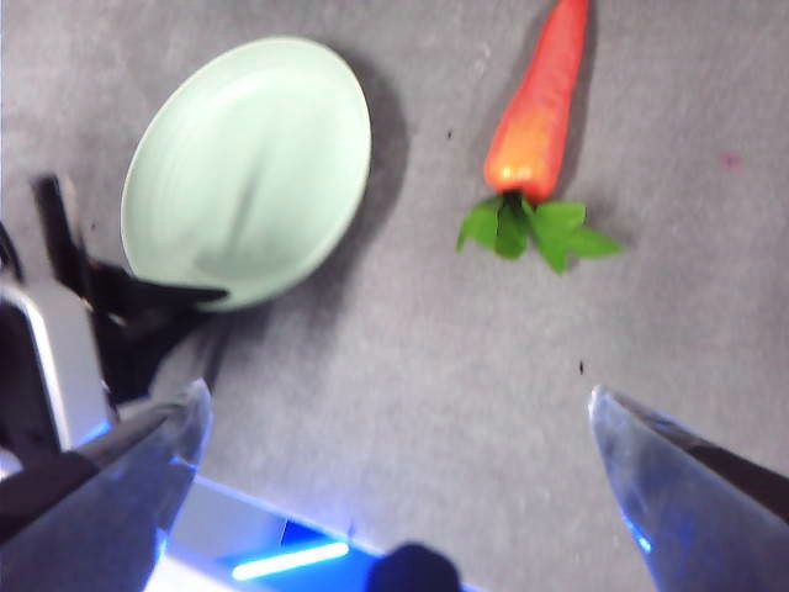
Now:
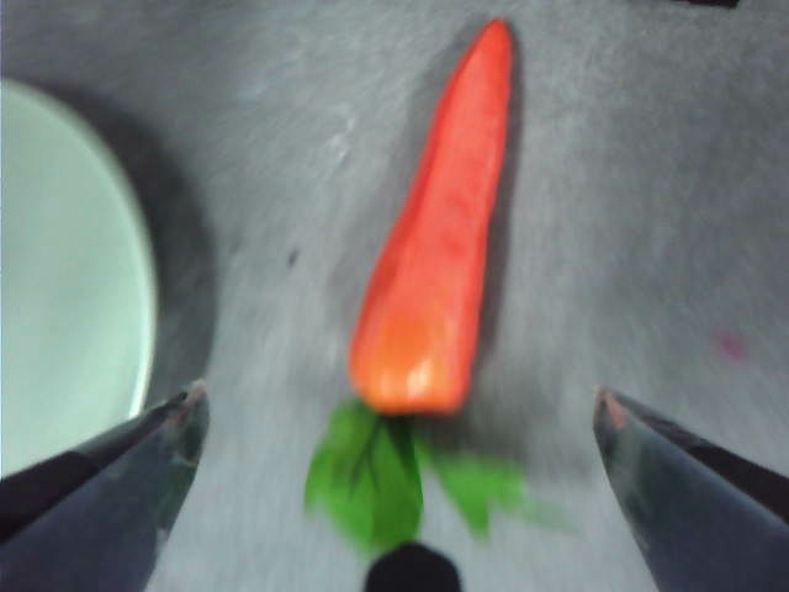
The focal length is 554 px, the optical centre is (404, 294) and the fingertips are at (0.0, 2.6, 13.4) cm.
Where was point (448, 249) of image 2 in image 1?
[545, 102]
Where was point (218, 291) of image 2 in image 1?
[406, 156]
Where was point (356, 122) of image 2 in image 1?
[491, 52]
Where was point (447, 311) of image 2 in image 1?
[543, 134]
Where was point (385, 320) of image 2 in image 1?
[506, 141]
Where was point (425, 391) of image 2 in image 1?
[528, 176]
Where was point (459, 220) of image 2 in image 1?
[552, 86]
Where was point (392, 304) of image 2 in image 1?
[510, 131]
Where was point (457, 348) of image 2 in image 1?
[549, 153]
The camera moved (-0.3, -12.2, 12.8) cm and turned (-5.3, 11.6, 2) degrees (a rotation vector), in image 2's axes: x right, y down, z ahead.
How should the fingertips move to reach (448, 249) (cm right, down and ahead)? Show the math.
Match in image 1: (545, 102)
Lens distortion: small
With the camera's turn undone = (545, 102) rotated by (5.3, -11.6, -2) degrees = (425, 46)
Shift in y = 46 - 249 = -203 px
Pixels from centre = 46 - 294 = -248 px
Depth = (focal length · move down - pixels from centre · move ahead) / shift = (554 · (-12.2) - (-248) · 12.8) / (-203) = (-6758.8 - (-3174.4)) / (-203) = -3584.4 / (-203) = 17.7 cm
Right of the camera = (x - centre x) · depth / focal length = (448 - 404) · 17.7 / 554 = 1.4 cm
Down from the camera = (y - centre y) · depth / focal length = (249 - 294) · 17.7 / 554 = -1.4 cm
Offset = (right, down, depth) - fingertips = (1.4, -1.4, 17.7) - (0.0, 2.6, 13.4) = (1.4, -4.0, 4.3) cm
Between the fingers? no
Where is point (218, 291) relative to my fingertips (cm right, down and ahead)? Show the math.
Match in image 1: (406, 156)
Lens distortion: small
With the camera's turn undone = (406, 156) rotated by (5.3, -11.6, -2) degrees = (285, 98)
Shift in y = 98 - 291 = -193 px
Pixels from centre = 98 - 294 = -196 px
Depth = (focal length · move down - pixels from centre · move ahead) / shift = (554 · (-12.2) - (-196) · 12.8) / (-193) = (-6758.8 - (-2508.8)) / (-193) = -4250 / (-193) = 22.0 cm
Right of the camera = (x - centre x) · depth / focal length = (218 - 404) · 22.0 / 554 = -7.4 cm
Down from the camera = (y - centre y) · depth / focal length = (291 - 294) · 22.0 / 554 = -0.1 cm
Offset = (right, down, depth) - fingertips = (-7.4, -0.1, 22.0) - (0.0, 2.6, 13.4) = (-7.4, -2.7, 8.6) cm
Between the fingers? no
